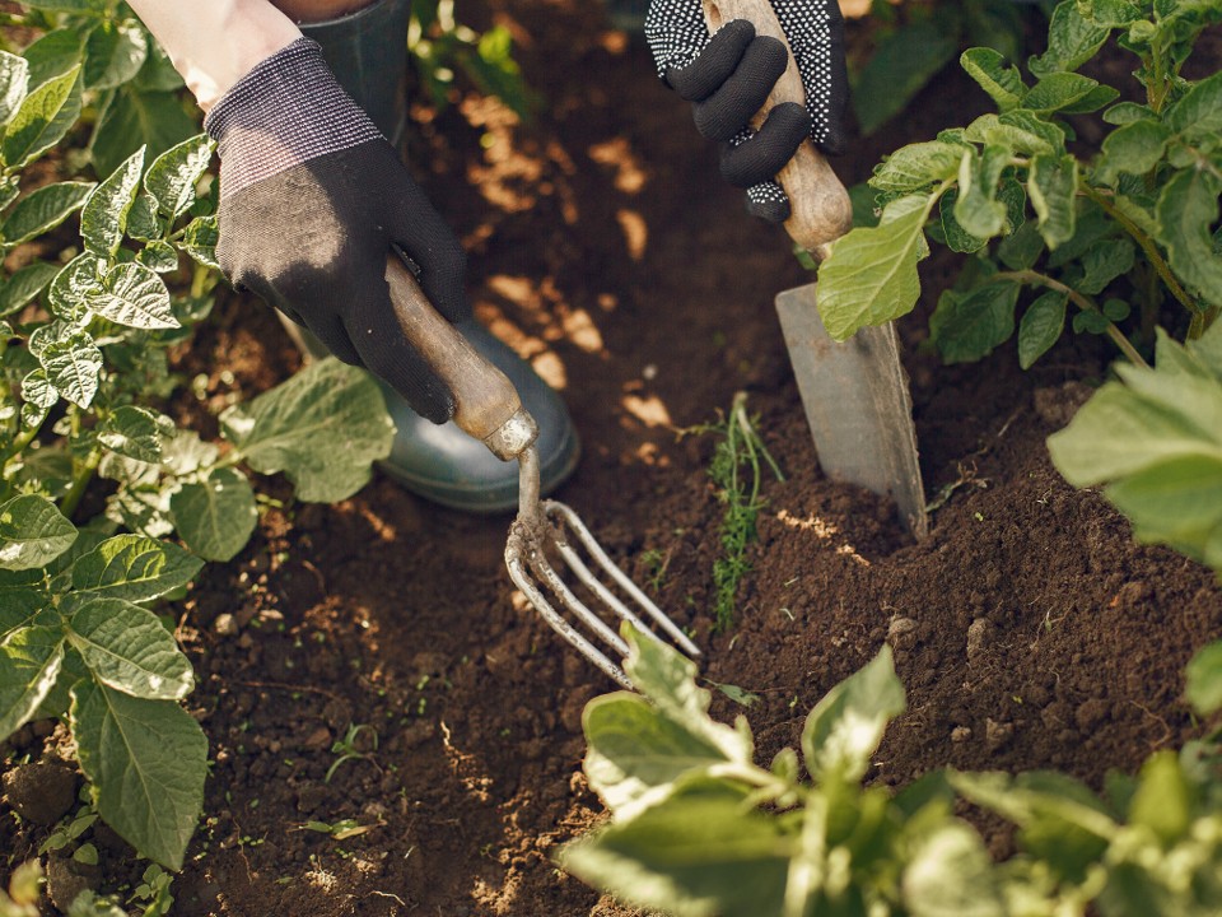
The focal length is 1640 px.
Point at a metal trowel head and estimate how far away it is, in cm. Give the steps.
Pixel: (856, 404)
Endpoints: (797, 287), (922, 536)
Size in the image = √((922 - 797)² + (536 - 287)²) = 279 px
Actual size ≈ 14.4 cm
Depth = focal length · actual size / size in the image = 1640 · 14.4 / 279 = 84.6 cm
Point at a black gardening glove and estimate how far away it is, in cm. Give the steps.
Pixel: (330, 218)
Endpoints: (250, 73), (441, 420)
Size in the image = √((441 - 250)² + (420 - 73)²) = 396 px
Actual size ≈ 18.3 cm
Depth = focal length · actual size / size in the image = 1640 · 18.3 / 396 = 75.8 cm
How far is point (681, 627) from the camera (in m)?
0.865
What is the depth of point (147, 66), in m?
0.862
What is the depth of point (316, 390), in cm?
89.2
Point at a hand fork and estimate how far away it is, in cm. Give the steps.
Pixel: (535, 513)
Endpoints: (393, 257), (630, 685)
Size in the image = √((630 - 393)² + (685 - 257)²) = 489 px
Actual size ≈ 23.6 cm
Depth = focal length · actual size / size in the image = 1640 · 23.6 / 489 = 79.1 cm
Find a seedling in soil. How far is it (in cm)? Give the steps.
Pixel: (737, 499)
Endpoints: (727, 629), (740, 392)
Size in the image = √((740 - 727)² + (629 - 392)²) = 237 px
Actual size ≈ 12.9 cm
Depth = focal length · actual size / size in the image = 1640 · 12.9 / 237 = 89.3 cm
